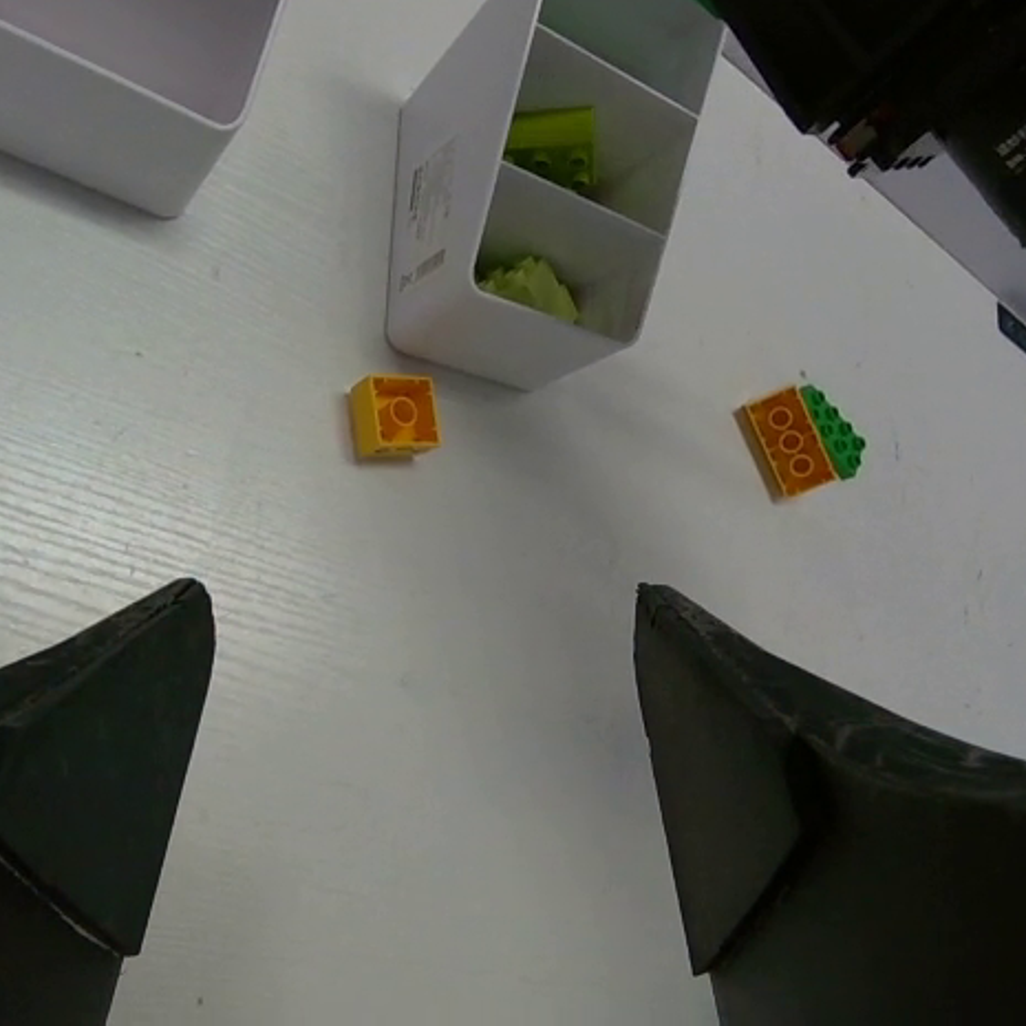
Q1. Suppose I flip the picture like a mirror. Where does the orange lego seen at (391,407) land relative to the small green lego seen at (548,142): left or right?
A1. Right.

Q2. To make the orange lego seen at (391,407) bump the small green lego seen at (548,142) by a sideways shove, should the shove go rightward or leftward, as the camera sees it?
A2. Rightward.

